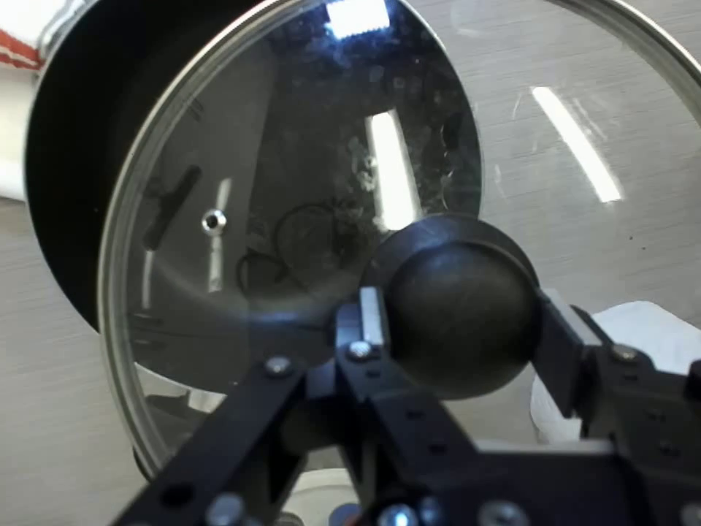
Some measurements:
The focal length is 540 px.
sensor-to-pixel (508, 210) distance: 41.8 centimetres
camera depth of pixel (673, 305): 44.8 centimetres
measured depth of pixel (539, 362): 15.8 centimetres
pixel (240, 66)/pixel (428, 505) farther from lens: pixel (240, 66)
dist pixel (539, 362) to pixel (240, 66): 14.3 centimetres
